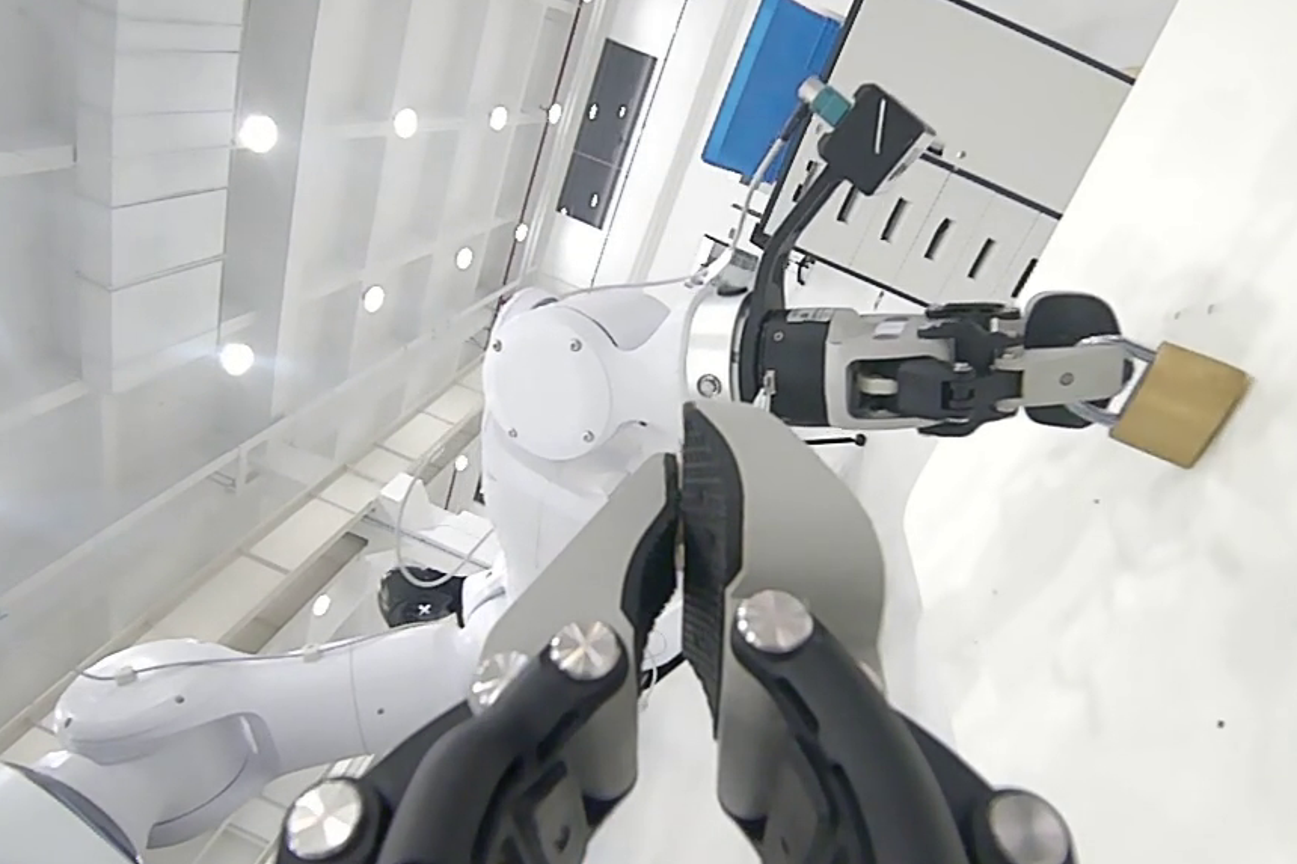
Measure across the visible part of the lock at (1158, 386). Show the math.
Actual span ≈ 4.4 cm
Opposite edges: (1134, 449), (1174, 345)
Span in the image = √((1174 - 1134)² + (449 - 345)²) = 111 px
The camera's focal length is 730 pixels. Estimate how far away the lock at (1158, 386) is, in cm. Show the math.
Depth = focal length × actual span / span in the image = 730 × 4.4 / 111 = 28.9 cm
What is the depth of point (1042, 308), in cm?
30.9
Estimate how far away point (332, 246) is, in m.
4.872
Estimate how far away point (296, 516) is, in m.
5.553
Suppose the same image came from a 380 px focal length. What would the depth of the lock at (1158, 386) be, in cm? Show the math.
Depth = focal length × actual span / span in the image = 380 × 4.4 / 111 = 15.1 cm
